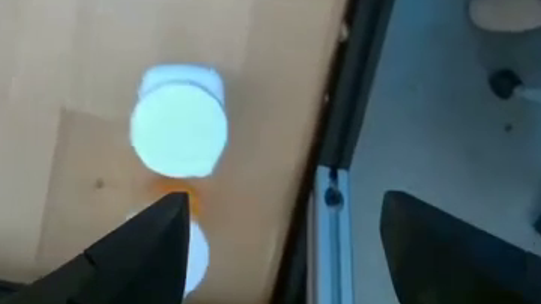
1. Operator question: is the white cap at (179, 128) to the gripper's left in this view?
yes
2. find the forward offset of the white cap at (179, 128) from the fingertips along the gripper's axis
approx. 89mm
